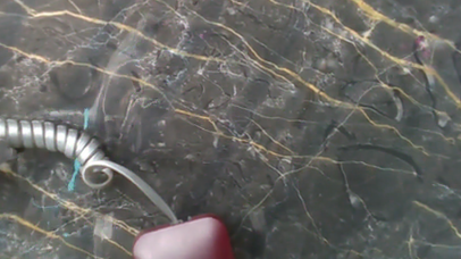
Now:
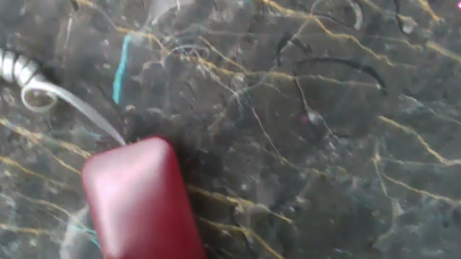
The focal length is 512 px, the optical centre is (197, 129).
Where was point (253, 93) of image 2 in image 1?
[299, 175]
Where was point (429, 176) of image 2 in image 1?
[457, 258]
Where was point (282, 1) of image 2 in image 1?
[331, 92]
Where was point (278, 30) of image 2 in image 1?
[326, 118]
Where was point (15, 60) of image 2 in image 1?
[78, 138]
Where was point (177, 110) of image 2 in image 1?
[226, 189]
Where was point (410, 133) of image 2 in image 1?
[441, 217]
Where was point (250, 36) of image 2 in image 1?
[300, 123]
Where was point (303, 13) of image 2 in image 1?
[350, 103]
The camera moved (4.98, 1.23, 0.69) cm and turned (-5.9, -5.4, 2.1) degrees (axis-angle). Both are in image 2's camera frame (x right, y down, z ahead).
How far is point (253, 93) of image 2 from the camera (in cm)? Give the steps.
Same point in image 1: (299, 175)
Lens distortion: small
Corrected for the turn = (299, 175) rotated by (5.9, 5.4, -2.1) degrees = (351, 118)
Disparity in x = 351 - 253 = 98 px
Pixels from centre = 351 - 197 = 154 px
Depth = (focal length * move right - pixels from centre * move ahead) / disparity = (512 * 4.98 - 154 * 0.69) / 98 = (2549.76 - 106.26) / 98 = 2443.5 / 98 = 24.9 cm
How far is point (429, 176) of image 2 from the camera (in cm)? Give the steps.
Same point in image 1: (457, 258)
Lens distortion: small
Corrected for the turn = (457, 258) rotated by (5.9, 5.4, -2.1) degrees = (519, 198)
Disparity in x = 519 - 429 = 90 px
Pixels from centre = 519 - 197 = 322 px
Depth = (focal length * move right - pixels from centre * move ahead) / disparity = (512 * 4.98 - 322 * 0.69) / 90 = (2549.76 - 222.18) / 90 = 2327.58 / 90 = 25.9 cm
